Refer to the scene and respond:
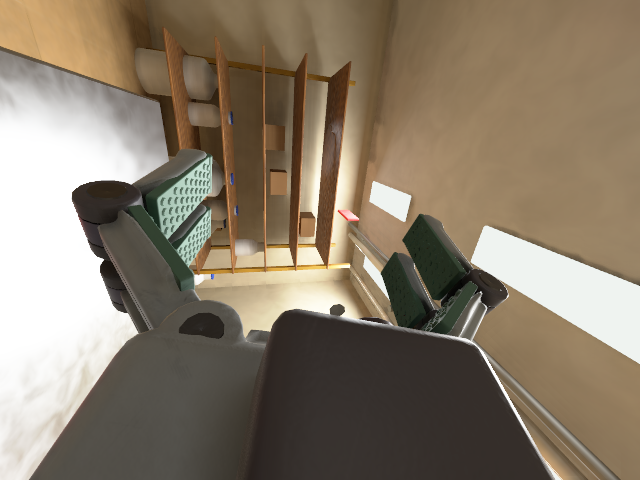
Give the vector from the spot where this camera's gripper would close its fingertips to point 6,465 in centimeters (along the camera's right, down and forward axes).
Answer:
(-52.9, 39.3, 25.8)

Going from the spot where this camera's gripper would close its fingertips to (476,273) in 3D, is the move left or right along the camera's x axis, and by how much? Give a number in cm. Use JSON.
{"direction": "right", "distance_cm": 7.0}

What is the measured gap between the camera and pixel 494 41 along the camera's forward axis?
1900 mm

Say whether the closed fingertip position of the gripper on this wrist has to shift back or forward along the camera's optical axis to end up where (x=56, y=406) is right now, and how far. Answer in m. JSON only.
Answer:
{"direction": "forward", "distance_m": 0.354}

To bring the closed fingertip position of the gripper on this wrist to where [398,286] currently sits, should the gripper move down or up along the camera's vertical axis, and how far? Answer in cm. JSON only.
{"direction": "down", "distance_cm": 3.6}

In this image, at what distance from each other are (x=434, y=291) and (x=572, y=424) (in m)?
2.334

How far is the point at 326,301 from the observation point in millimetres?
4379

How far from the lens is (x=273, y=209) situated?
413.9 centimetres

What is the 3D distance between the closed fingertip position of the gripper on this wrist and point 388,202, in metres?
3.497

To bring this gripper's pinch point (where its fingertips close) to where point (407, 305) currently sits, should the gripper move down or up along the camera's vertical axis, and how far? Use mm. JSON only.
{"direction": "down", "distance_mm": 44}

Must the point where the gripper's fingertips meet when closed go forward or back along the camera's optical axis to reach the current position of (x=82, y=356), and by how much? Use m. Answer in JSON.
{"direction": "forward", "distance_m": 0.426}

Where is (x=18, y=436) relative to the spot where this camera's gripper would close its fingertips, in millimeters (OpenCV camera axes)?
(-534, 361, 278)

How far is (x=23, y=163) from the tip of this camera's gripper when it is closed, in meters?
0.634

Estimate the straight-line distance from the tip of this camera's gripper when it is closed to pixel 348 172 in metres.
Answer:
4.253

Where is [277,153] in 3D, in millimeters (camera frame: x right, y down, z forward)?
(-695, -1415, 3784)

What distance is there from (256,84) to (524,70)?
310.2 centimetres

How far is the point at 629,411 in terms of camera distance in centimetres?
122.4

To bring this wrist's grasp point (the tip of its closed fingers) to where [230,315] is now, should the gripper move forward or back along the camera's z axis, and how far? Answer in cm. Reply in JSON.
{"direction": "back", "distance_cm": 8.5}

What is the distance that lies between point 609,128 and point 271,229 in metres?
3.927

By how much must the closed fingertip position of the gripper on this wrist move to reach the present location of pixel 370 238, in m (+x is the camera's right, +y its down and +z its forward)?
(0.908, -0.018, 4.000)
